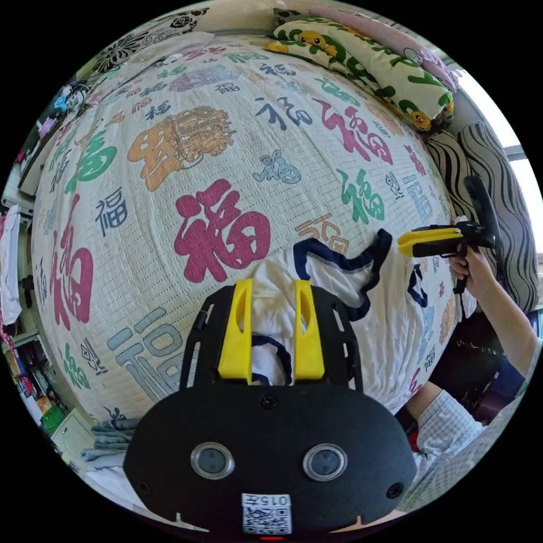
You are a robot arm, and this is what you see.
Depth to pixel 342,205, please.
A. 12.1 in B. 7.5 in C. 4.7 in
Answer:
B.
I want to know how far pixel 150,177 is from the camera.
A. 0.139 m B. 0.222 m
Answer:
A.
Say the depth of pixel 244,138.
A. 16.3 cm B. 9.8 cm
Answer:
A.
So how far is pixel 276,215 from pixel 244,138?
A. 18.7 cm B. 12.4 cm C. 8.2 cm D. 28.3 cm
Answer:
B.
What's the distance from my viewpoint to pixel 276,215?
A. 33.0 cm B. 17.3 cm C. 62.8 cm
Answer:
B.
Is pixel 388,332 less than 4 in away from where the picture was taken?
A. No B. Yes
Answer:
A.
